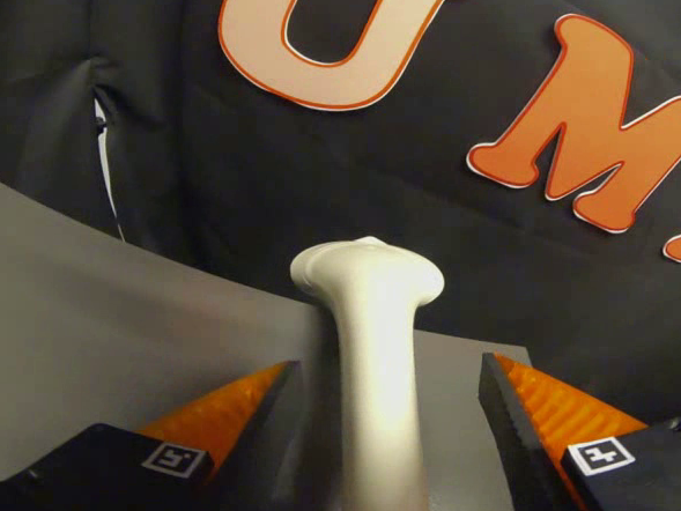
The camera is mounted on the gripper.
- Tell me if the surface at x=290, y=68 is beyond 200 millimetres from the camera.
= Yes.
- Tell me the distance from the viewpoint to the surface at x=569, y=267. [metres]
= 0.562
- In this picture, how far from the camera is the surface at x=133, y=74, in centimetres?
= 44.3
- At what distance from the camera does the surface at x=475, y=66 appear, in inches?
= 14.7
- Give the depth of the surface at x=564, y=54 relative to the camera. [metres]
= 0.333
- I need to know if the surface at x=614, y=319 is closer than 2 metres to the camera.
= Yes.
